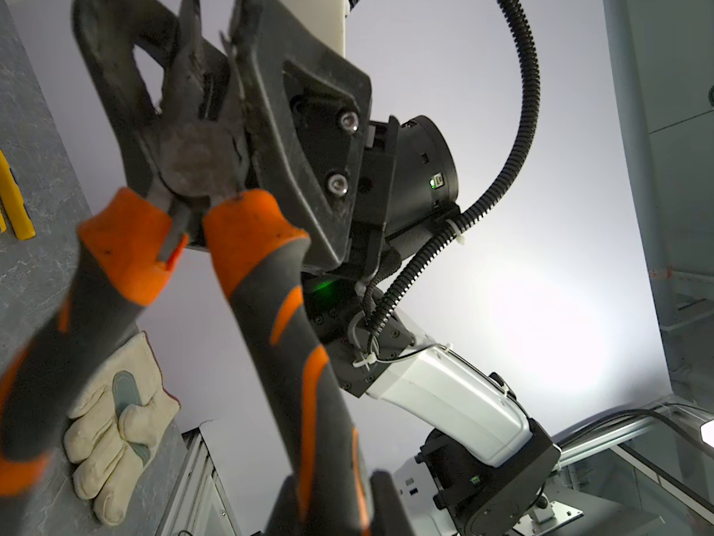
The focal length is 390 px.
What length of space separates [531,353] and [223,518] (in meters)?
0.627

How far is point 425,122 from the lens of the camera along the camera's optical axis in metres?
0.209

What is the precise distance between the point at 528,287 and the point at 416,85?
39.2 cm

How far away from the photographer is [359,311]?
0.723ft

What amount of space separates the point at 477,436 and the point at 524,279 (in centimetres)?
46.5

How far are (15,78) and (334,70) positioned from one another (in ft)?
1.878

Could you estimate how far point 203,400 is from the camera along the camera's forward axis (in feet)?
2.194

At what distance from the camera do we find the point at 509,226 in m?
0.719

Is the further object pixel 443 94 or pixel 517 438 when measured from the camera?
pixel 443 94

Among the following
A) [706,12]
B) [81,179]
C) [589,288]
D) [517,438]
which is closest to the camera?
[517,438]

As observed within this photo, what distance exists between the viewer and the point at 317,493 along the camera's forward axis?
62mm

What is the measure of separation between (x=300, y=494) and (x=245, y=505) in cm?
80.4

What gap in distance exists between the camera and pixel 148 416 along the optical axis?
479 millimetres

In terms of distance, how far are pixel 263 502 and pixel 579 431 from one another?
0.627m

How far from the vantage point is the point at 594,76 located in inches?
28.03

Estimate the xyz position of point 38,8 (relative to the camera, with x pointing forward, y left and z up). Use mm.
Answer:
(511, 446, 340)

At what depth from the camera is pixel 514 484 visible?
353 millimetres

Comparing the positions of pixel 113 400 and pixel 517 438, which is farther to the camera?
pixel 113 400

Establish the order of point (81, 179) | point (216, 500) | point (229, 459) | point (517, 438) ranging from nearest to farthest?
1. point (517, 438)
2. point (81, 179)
3. point (216, 500)
4. point (229, 459)

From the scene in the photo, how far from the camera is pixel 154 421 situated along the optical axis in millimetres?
498

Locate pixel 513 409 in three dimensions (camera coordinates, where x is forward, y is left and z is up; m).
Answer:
(0.345, -0.132, -0.114)

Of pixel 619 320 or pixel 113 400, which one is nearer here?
pixel 113 400

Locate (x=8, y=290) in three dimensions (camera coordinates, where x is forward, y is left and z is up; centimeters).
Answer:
(34.1, 32.9, -1.9)
